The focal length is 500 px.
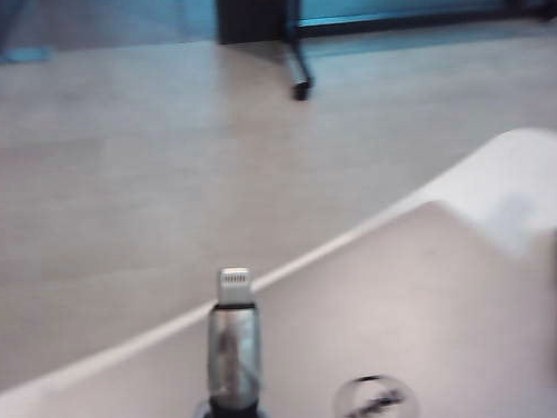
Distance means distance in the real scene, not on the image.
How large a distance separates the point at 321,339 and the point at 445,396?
0.081m

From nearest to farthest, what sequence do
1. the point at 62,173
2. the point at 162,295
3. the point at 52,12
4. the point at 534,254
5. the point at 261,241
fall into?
1. the point at 534,254
2. the point at 162,295
3. the point at 261,241
4. the point at 62,173
5. the point at 52,12

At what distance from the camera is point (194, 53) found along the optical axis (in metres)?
2.212

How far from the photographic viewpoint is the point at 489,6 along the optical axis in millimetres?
2326

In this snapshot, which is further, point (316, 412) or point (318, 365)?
point (318, 365)

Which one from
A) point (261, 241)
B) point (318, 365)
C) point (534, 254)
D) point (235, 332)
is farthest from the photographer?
point (261, 241)

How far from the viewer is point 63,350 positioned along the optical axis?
3.689ft

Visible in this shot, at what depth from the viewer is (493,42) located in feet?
7.385

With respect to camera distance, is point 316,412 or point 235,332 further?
point 316,412

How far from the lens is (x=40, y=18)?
8.235 feet

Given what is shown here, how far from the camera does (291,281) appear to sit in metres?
0.360

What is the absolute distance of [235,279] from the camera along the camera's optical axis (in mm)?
105

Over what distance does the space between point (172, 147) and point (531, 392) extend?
1526 mm

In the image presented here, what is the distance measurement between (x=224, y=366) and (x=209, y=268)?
122.9 centimetres

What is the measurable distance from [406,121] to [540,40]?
93.6 centimetres

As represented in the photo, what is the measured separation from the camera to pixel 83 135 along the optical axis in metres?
1.761

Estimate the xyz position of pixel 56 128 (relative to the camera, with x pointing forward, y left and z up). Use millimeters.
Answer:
(1794, 778, 281)

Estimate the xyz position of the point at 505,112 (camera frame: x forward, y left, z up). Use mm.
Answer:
(1835, -816, 345)

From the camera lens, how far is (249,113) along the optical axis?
1855 millimetres

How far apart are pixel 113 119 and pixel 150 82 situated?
27.8 centimetres

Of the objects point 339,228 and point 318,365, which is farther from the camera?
point 339,228

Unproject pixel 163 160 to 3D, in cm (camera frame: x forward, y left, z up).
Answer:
(164.5, 37.1, 15.6)

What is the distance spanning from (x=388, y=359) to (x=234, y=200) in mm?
1209
